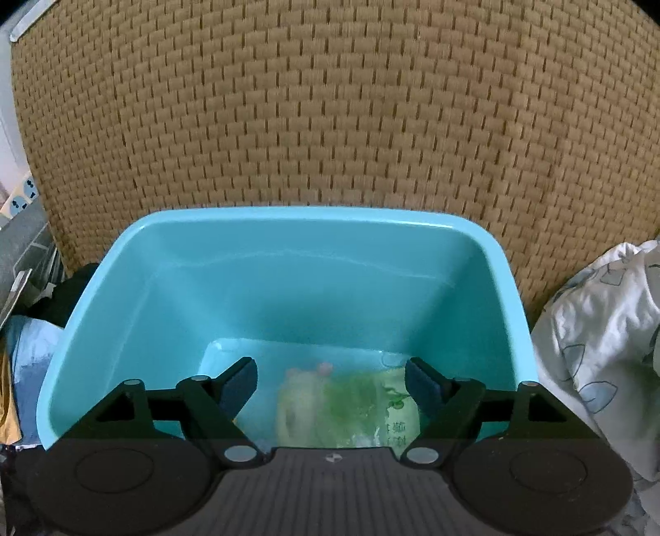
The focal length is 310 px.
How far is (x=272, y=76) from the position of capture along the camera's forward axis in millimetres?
180

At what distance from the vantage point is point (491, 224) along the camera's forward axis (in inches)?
8.95

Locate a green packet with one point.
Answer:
(364, 409)

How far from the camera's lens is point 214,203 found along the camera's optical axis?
0.26m

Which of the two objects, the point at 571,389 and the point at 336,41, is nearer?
the point at 336,41

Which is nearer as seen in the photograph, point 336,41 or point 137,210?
point 336,41

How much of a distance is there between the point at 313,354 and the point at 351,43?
0.26 meters

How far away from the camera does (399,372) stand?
256 millimetres

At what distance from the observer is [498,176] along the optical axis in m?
0.20

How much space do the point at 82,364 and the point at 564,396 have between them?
351mm

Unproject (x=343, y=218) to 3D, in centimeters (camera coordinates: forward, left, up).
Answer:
(18.1, -0.8, 4.4)

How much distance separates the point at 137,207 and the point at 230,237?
16.1 centimetres

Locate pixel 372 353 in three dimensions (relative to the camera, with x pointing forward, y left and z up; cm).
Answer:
(27.9, -3.9, -5.6)

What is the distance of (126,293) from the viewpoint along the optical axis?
0.19 meters

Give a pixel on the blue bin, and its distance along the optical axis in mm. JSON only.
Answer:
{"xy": [289, 289], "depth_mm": 231}

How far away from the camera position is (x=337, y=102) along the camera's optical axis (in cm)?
18.9

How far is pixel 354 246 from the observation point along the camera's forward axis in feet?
0.64

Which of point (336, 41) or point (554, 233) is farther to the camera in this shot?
point (554, 233)

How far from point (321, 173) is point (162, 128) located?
147 millimetres
